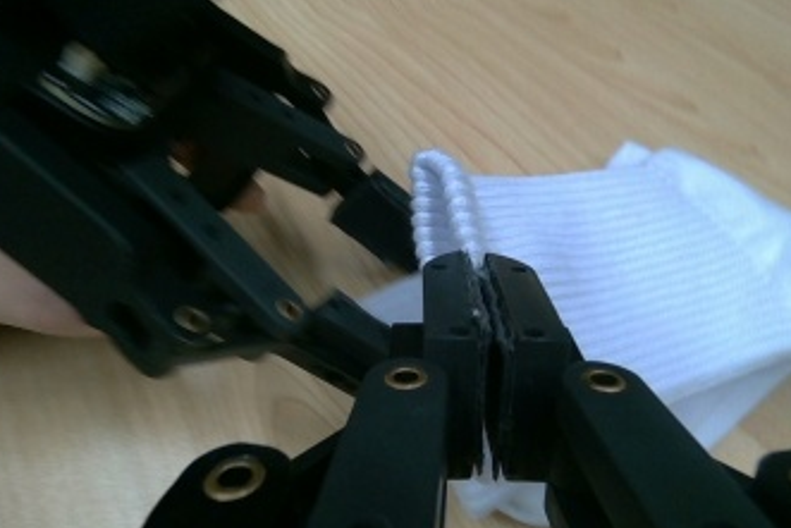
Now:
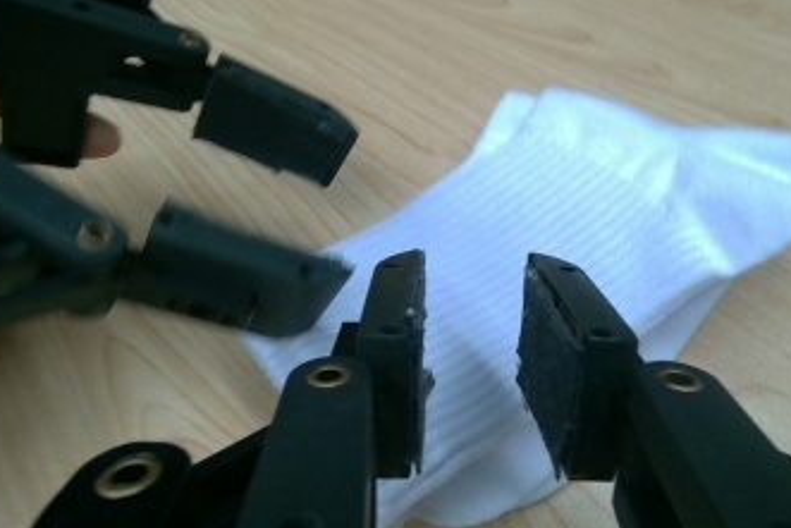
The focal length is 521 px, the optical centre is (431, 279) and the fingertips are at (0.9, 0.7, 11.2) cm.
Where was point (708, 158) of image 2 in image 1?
out of view
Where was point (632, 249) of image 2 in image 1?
[731, 301]
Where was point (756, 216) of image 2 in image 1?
out of view
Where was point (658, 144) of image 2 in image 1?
[768, 220]
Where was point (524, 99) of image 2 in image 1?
[641, 151]
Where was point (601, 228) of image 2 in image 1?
[705, 275]
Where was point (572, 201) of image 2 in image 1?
[685, 247]
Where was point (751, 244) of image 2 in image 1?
out of view
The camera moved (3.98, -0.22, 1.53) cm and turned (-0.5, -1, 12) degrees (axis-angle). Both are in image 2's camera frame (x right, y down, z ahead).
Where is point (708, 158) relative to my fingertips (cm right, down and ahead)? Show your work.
In image 1: out of view, so can't triangulate
Depth by eye ≈ 14.1 cm
Right of the camera = (x - centre x) × depth / focal length = (708 - 431) × 14.1 / 521 = 7.5 cm
Down from the camera = (y - centre y) × depth / focal length = (158 - 279) × 14.1 / 521 = -3.3 cm
From the fingertips = (right, down, depth) - fingertips = (7.5, -3.3, 14.1) - (0.9, 0.7, 11.2) = (6.6, -4.0, 2.9) cm
Between the fingers? no
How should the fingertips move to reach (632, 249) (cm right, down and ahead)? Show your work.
In image 1: (731, 301)
Lens distortion: small
Without the rotation = (731, 301) rotated by (0.5, 1, -12) degrees = (741, 232)
Shift in x = 741 - 632 = 109 px
Pixels from centre = 741 - 431 = 310 px
Depth = (focal length × move right - pixels from centre × move ahead) / shift = (521 × 3.98 - 310 × 1.53) / 109 = (2073.58 - 474.3) / 109 = 1599.28 / 109 = 14.7 cm
Right of the camera = (x - centre x) × depth / focal length = (632 - 431) × 14.7 / 521 = 5.7 cm
Down from the camera = (y - centre y) × depth / focal length = (249 - 279) × 14.7 / 521 = -0.8 cm
From the fingertips = (right, down, depth) - fingertips = (5.7, -0.8, 14.7) - (0.9, 0.7, 11.2) = (4.8, -1.5, 3.5) cm
Between the fingers? no
